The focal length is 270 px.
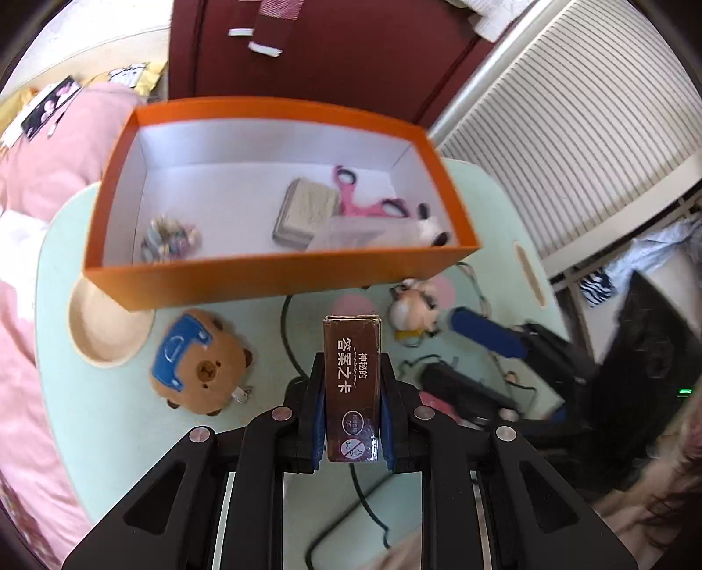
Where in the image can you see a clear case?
[364, 233]

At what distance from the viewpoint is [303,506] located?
0.436 ft

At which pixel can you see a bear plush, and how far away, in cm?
(200,364), 11.9 cm

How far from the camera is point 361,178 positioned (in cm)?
24.0

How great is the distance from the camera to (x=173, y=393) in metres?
0.109

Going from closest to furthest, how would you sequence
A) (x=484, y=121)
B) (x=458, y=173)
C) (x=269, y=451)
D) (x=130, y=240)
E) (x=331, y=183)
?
(x=269, y=451) → (x=130, y=240) → (x=331, y=183) → (x=458, y=173) → (x=484, y=121)

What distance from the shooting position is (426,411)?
77 mm

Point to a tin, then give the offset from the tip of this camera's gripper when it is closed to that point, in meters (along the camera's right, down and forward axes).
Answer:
(305, 213), offset (-0.030, -0.091, 0.052)

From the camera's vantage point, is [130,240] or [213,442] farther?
[130,240]

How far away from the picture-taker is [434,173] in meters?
0.204

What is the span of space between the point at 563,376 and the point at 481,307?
5.17 inches

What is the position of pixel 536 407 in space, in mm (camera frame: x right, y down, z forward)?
(219, 133, 237)

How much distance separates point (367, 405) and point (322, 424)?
0.016 metres

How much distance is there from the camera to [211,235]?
16.9 cm

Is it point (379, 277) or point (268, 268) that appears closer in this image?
point (268, 268)

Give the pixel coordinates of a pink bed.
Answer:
(26, 176)

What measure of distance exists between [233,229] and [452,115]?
2.751 ft

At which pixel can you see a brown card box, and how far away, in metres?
(352,386), 0.083 metres

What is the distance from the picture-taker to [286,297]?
18.0 cm

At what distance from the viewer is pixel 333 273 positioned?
156mm

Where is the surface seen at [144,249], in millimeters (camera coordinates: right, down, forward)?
(-138, -30, 142)

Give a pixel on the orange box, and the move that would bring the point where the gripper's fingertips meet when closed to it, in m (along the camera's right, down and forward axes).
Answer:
(281, 281), offset (-0.037, -0.042, 0.018)

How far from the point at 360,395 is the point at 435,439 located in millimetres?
29
